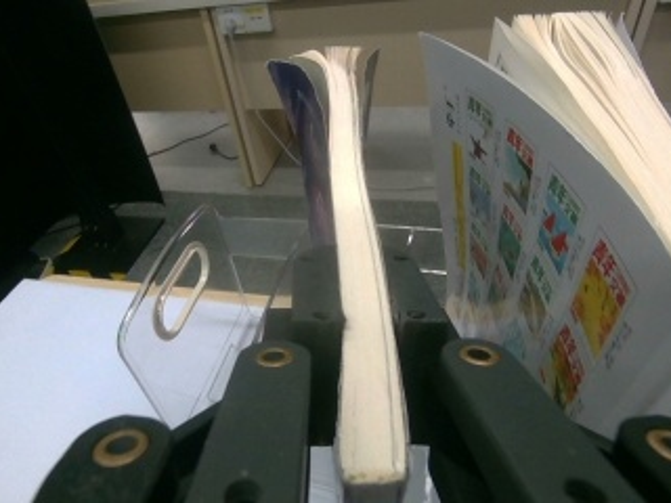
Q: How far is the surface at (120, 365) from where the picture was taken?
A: Around 42.0 cm.
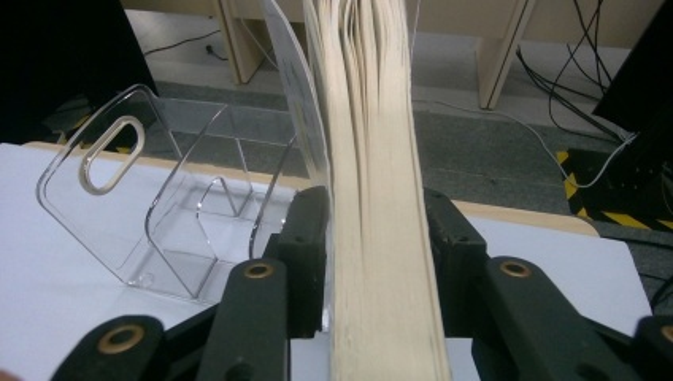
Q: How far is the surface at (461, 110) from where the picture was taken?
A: Around 158.7 cm.
